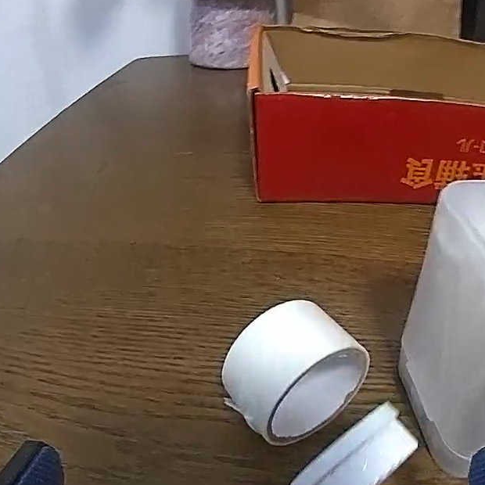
Prompt: Estimate the true distance between the white lid near <374, 448> and the white tape roll near <291, 370>.
(a) 0.03 m
(b) 0.06 m
Response: (a)

Prompt: open gripper how much for the white tape roll near <291, 370>?
(a) 0.02 m
(b) 0.04 m
Response: (b)

